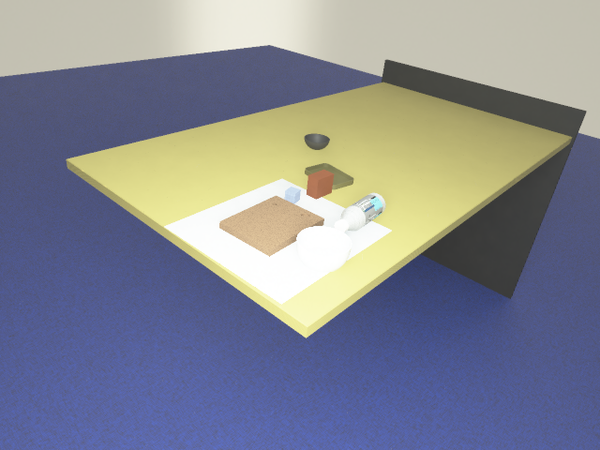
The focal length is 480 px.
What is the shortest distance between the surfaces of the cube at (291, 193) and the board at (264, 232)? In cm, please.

roughly 2.1cm

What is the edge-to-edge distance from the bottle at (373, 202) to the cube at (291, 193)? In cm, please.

roughly 14.1cm

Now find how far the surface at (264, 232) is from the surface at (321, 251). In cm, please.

roughly 13.1cm

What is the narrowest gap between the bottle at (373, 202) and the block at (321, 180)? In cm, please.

roughly 11.2cm

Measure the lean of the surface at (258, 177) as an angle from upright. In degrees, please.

roughly 90 deg

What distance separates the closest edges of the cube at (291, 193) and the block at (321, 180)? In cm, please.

roughly 3.5cm

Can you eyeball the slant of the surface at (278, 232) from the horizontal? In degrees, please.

roughly 0 deg

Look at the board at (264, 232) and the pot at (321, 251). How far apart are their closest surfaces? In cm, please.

roughly 2.9cm

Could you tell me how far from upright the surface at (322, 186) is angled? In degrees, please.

roughly 0 deg

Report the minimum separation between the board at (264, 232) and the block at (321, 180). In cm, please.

roughly 8.8cm

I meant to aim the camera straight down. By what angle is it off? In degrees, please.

roughly 59 deg

